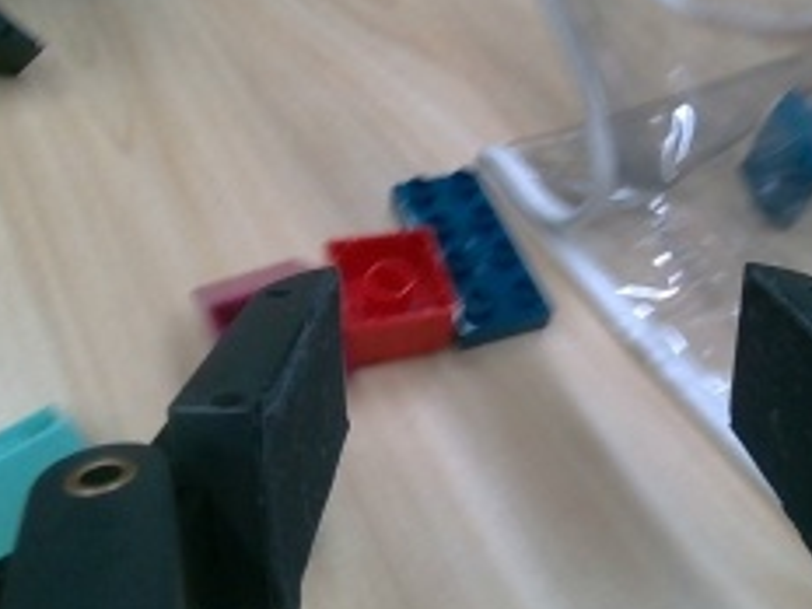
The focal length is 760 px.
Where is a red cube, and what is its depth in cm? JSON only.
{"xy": [400, 302], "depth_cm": 21.4}
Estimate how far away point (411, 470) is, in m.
0.205
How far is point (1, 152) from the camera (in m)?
0.251
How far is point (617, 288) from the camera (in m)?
0.253
